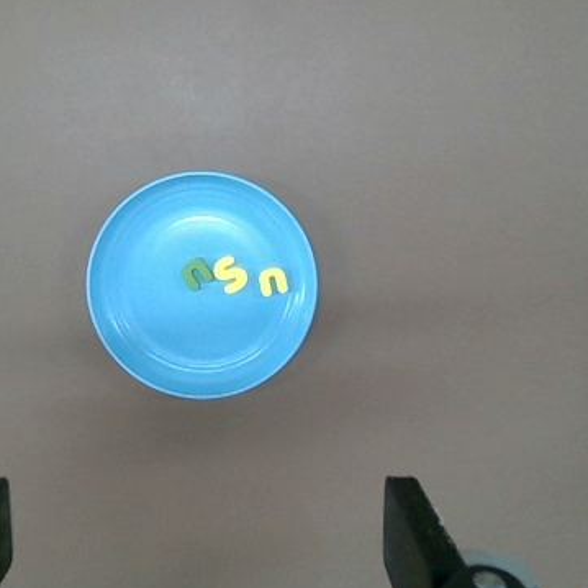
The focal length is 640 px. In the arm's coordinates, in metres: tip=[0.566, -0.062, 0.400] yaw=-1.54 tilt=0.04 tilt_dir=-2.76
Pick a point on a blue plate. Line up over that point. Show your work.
Blue plate: at (203, 272)
Spot straight below the gripper: (221, 264)
Offset right in the image: about -0.015 m
Offset up in the image: about -0.007 m
Image right, in the arm's axes = (cos(yaw), sin(yaw)) = (cos(-1.54), sin(-1.54)) = (0.031, -1.000)
Image up, in the arm's axes = (-sin(yaw), cos(yaw)) = (1.000, 0.031)
Move = offset right * image right + offset up * image up = -0.015 * (0.031, -1.000) + (-0.007) * (1.000, 0.031) = (-0.007, 0.015) m
Target = tip + move = (0.566, -0.062) + (-0.007, 0.015) = (0.559, -0.047) m
Length of the move = sqrt((-0.007)^2 + 0.015^2) = 0.017 m
Already lined up (within 0.02 m)? 0.017 < 0.02, so yes
